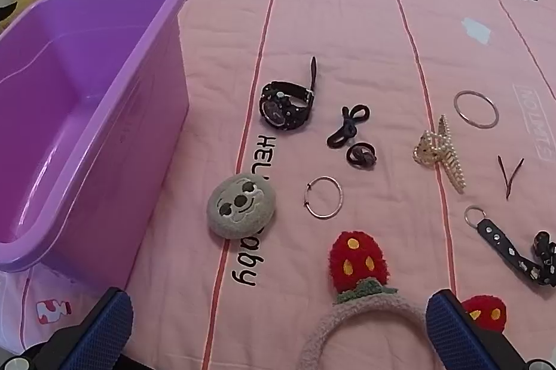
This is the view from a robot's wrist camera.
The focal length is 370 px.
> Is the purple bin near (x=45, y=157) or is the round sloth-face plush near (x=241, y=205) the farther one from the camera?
The purple bin
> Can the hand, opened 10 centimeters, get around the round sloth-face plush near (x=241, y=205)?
Yes
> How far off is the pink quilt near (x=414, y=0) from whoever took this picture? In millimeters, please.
628 millimeters
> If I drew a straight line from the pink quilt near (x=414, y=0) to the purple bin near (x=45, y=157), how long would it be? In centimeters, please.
71.3 centimeters
